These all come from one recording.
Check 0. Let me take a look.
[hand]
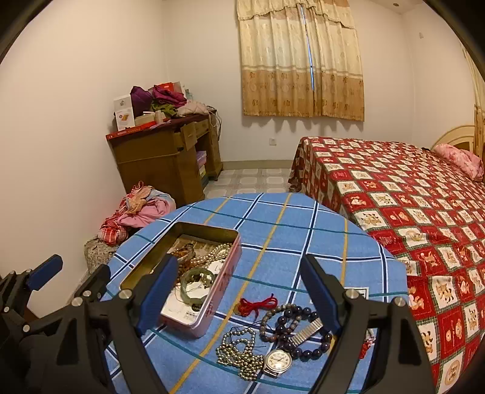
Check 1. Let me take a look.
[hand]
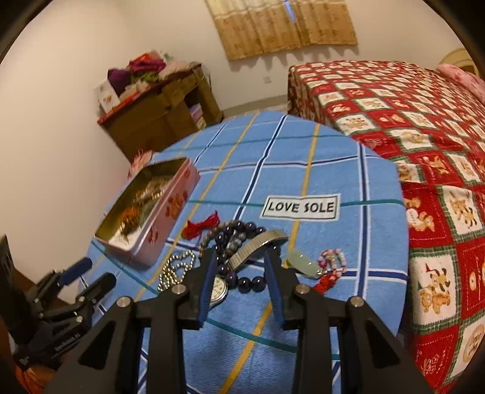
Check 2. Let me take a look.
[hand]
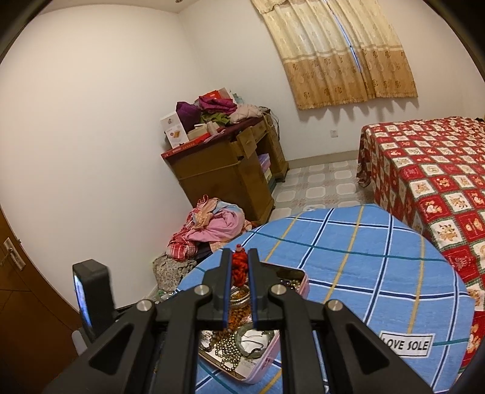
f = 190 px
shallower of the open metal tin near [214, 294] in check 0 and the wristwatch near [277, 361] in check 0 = wristwatch
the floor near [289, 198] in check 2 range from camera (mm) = 1713
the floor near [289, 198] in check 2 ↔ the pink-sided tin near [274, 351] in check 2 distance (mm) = 1606
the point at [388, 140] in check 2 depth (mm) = 644
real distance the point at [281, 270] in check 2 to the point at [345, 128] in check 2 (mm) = 2057
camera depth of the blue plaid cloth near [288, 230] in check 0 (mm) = 383
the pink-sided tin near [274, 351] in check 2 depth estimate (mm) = 198
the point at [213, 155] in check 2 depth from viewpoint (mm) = 1204
